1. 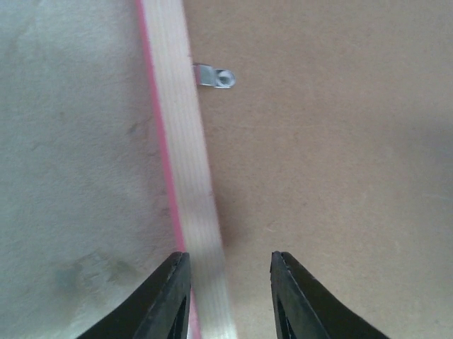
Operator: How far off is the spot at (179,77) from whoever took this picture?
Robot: 104 millimetres from the camera.
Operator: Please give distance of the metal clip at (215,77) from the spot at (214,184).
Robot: About 44 millimetres apart.
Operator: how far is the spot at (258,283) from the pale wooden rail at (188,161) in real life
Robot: Roughly 62 millimetres.
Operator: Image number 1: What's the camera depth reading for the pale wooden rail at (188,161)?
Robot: That's 104 millimetres.
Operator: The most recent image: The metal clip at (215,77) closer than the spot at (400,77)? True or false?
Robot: True
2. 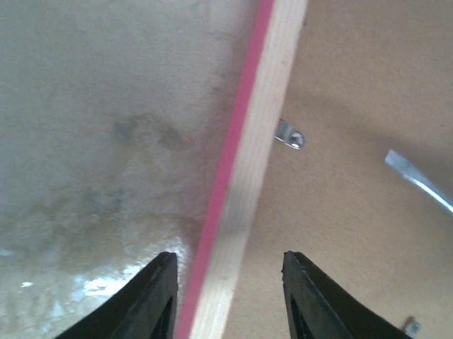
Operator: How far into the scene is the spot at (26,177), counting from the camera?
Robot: Looks like 104 millimetres.
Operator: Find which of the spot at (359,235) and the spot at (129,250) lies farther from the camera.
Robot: It's the spot at (359,235).
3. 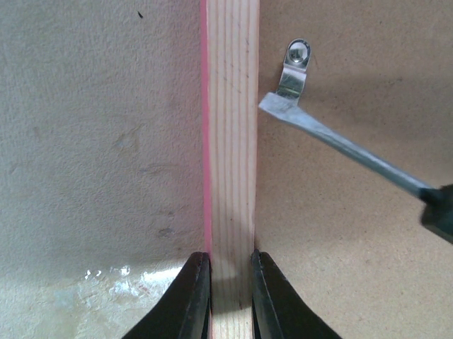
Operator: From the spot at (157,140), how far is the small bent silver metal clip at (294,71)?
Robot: The distance is about 50 millimetres.
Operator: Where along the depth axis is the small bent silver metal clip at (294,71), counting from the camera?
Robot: 86 millimetres, roughly.
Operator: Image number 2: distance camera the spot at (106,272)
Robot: 116 millimetres, roughly.
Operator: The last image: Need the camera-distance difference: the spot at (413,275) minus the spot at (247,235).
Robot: by 25 millimetres
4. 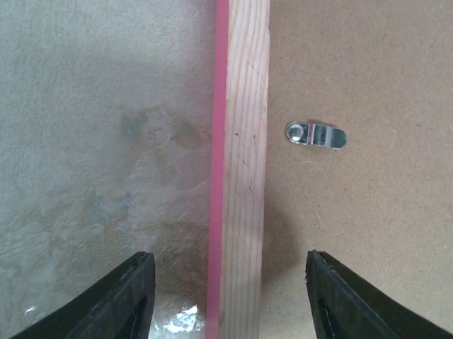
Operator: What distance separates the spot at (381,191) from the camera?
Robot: Looks like 116 millimetres.
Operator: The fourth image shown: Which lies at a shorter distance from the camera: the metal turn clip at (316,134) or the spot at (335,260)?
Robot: The spot at (335,260) is closer.
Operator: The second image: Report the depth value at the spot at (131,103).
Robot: 112 millimetres or so.
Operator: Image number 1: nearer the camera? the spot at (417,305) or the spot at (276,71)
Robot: The spot at (276,71) sits closer.
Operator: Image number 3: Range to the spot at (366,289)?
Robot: The depth is 108 millimetres.
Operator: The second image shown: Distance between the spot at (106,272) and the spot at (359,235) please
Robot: 125 millimetres
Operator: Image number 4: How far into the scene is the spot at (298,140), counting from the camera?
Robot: It's 107 millimetres away.
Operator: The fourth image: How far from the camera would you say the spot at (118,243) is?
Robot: The depth is 98 millimetres.
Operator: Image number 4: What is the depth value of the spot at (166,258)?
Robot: Close to 103 millimetres.
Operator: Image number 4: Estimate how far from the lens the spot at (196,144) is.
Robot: That's 104 millimetres.
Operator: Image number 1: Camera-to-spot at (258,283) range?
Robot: That's 120 millimetres.
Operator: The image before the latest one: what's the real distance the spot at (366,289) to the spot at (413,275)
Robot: About 20 millimetres apart.
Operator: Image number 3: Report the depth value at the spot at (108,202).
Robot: The spot at (108,202) sits about 96 millimetres away.
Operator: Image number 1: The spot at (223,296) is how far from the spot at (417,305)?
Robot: Looks like 120 millimetres.
